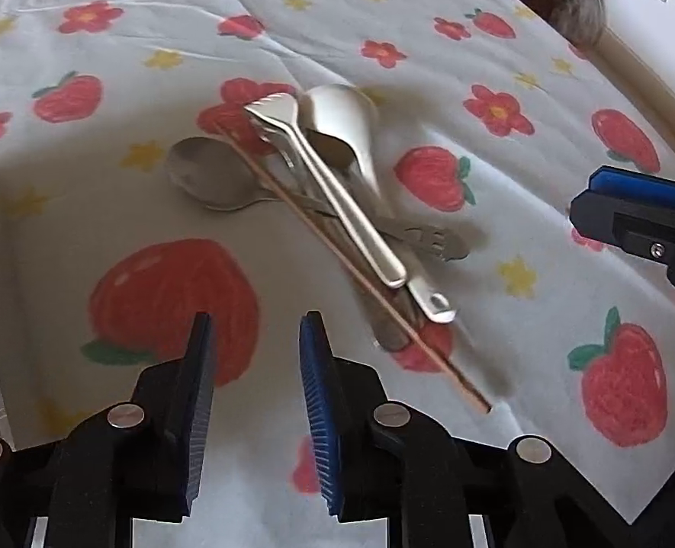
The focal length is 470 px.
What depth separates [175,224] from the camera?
0.743ft

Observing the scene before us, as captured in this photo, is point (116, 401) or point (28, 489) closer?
point (28, 489)

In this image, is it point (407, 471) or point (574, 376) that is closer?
point (407, 471)

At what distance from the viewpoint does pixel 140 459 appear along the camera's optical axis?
0.240ft

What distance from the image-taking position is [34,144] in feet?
0.759

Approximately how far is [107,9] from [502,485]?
0.409 meters

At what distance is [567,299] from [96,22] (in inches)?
15.49

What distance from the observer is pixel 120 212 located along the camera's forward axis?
8.78 inches

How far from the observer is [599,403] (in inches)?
8.80

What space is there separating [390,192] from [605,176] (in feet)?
0.416

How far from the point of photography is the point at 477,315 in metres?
0.235

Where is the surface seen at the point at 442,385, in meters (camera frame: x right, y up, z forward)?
(0.050, -0.053, 0.214)

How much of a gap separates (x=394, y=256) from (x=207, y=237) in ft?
0.306

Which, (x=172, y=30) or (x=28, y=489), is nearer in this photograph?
(x=28, y=489)

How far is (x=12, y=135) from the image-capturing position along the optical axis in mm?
231

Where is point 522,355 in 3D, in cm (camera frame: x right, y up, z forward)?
(9.6, -4.4, 22.9)

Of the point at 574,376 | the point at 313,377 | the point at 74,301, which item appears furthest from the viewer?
the point at 574,376

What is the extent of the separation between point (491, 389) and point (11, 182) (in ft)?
0.920

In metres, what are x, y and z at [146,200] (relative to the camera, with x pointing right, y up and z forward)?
(-0.100, 0.038, 0.230)

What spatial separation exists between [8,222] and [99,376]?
10.3 centimetres

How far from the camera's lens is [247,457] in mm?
181

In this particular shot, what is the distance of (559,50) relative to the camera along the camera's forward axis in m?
0.402

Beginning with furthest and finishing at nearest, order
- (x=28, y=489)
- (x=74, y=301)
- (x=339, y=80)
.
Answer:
1. (x=339, y=80)
2. (x=74, y=301)
3. (x=28, y=489)
